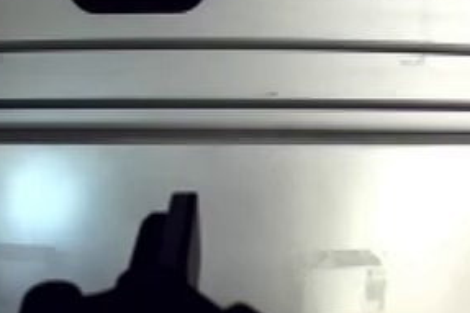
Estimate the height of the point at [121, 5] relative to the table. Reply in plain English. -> It's 20mm up.
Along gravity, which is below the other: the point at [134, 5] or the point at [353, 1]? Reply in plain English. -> It's the point at [353, 1].
